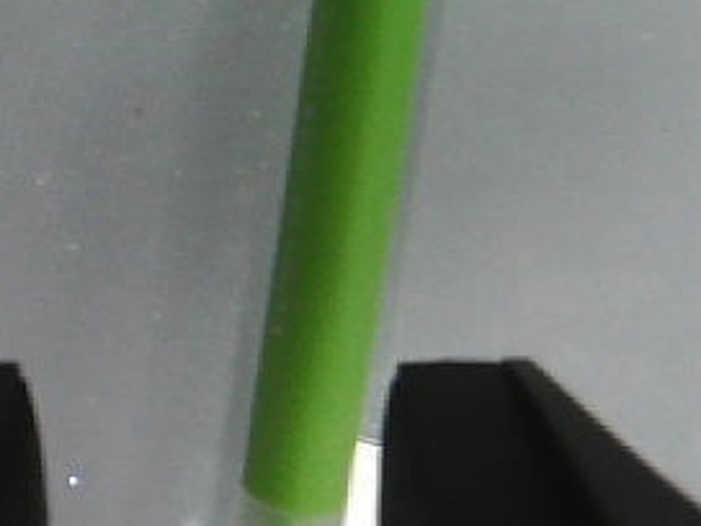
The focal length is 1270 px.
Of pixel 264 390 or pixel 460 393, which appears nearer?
pixel 460 393

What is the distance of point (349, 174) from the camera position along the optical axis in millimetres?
172

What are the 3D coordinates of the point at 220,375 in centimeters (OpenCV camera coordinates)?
(-1.9, 1.6, 18.7)

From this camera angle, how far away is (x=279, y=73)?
0.594 ft

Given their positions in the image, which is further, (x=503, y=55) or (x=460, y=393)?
(x=503, y=55)

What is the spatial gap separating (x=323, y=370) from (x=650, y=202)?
2.07 inches

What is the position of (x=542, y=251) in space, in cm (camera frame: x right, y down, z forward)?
(2.7, -0.2, 18.8)

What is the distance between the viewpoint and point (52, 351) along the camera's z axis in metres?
0.184

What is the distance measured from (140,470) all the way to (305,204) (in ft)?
0.155

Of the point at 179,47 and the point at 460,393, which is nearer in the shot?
the point at 460,393

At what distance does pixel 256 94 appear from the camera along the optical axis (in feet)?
0.595

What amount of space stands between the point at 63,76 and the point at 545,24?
0.069 m

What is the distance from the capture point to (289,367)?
6.96 inches

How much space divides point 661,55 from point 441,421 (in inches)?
3.78

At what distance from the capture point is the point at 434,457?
0.101m

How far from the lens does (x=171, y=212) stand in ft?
0.599

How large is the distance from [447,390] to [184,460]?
3.38 inches

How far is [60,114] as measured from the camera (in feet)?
0.587

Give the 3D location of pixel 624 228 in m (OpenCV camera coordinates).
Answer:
(0.038, -0.005, 0.188)

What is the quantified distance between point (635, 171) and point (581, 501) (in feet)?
0.331

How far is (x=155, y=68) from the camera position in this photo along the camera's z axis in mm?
179
